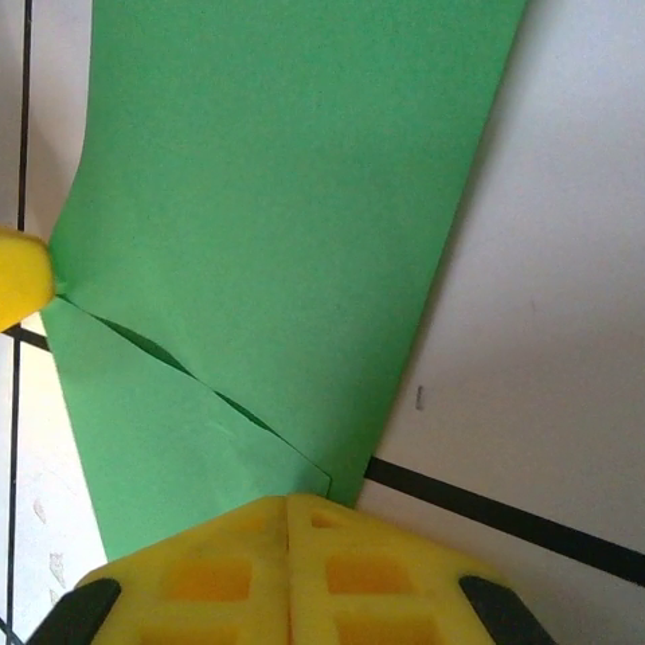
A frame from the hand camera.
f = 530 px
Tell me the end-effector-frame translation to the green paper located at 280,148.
Left: 0.001 metres, up: 0.059 metres and forward: 0.029 metres.
